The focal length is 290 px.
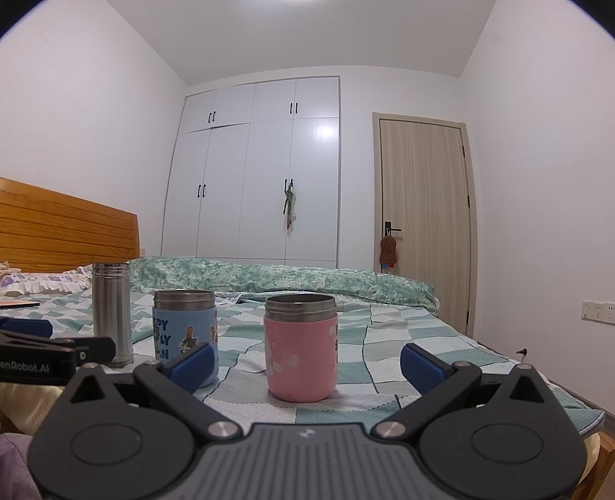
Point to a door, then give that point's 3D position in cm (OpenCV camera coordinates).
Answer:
(423, 216), at (93.2, -50.2, 218.0)

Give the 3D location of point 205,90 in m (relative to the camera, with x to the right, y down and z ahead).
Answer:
(-1.132, -2.024, 2.464)

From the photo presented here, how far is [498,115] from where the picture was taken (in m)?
1.558

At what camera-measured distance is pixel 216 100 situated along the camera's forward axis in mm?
2439

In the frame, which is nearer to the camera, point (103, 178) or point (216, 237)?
point (103, 178)

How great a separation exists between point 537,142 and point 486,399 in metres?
1.909

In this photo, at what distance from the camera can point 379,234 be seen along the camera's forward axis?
2227 mm

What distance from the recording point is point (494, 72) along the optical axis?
4.681ft

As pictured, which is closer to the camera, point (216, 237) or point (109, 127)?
point (109, 127)

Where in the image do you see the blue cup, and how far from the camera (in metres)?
(184,327), 0.281 metres

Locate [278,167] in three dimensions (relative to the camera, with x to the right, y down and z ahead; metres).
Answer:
(-0.273, -0.949, 2.343)

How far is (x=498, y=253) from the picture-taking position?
5.881 ft

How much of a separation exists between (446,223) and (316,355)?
2254mm

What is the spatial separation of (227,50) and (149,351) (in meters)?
2.884

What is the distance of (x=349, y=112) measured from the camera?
225.7cm

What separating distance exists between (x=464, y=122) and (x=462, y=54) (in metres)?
0.724

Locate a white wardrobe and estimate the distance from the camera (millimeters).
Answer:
[262, 184], 2361 millimeters

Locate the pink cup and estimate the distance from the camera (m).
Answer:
(301, 347), 0.270 m

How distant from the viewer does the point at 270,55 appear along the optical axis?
2.160m

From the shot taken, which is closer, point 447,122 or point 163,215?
point 447,122

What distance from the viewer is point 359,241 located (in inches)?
88.71
